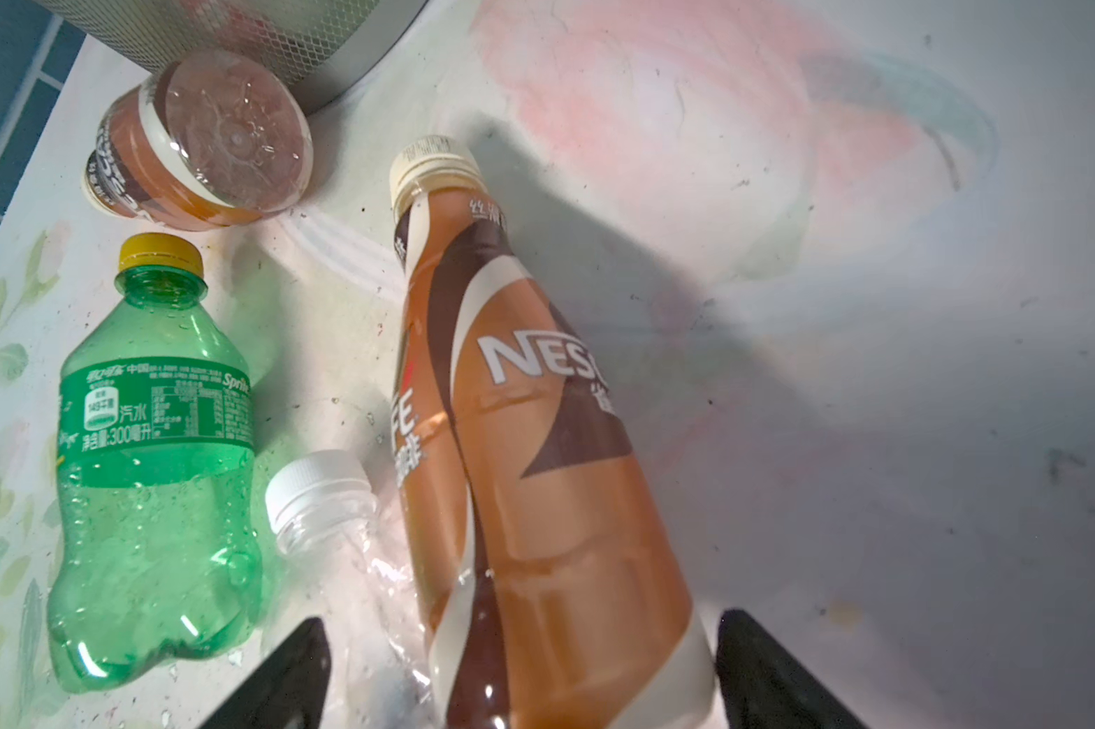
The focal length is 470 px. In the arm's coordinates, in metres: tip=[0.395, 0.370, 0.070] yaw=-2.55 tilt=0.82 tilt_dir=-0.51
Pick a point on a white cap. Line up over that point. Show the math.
White cap: pixel (331, 470)
Where the gripper would land: (512, 640)
Error right in the image ≈ -0.078 m
Error up in the image ≈ 0.034 m
Image right, in the arm's axes = (cos(yaw), sin(yaw)) = (cos(-2.55), sin(-2.55)) = (-0.830, -0.558)
Image up, in the arm's axes = (-sin(yaw), cos(yaw)) = (0.558, -0.830)
Move = error right × image right + error up × image up = -0.078 × (-0.830, -0.558) + 0.034 × (0.558, -0.830) = (0.084, 0.015) m
New position = tip + move = (0.395, 0.370) + (0.084, 0.015) = (0.479, 0.385) m
Length of the move = √(0.084² + 0.015²) = 0.085 m
Lined up to begin with (within 0.02 m)? 0.085 ≥ 0.02, so no
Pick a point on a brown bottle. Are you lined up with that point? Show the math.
Brown bottle: pixel (569, 642)
Where the gripper would land: (512, 640)
Error right in the image ≈ 0.017 m
Error up in the image ≈ 0.004 m
Image right, in the arm's axes = (cos(yaw), sin(yaw)) = (cos(-2.55), sin(-2.55)) = (-0.830, -0.558)
Image up, in the arm's axes = (-sin(yaw), cos(yaw)) = (0.558, -0.830)
Move = error right × image right + error up × image up = 0.017 × (-0.830, -0.558) + 0.004 × (0.558, -0.830) = (-0.012, -0.013) m
New position = tip + move = (0.395, 0.370) + (-0.012, -0.013) = (0.383, 0.357) m
Length of the move = √((-0.012)² + (-0.013)²) = 0.018 m
Lined up (within 0.02 m)? 0.018 < 0.02, so yes
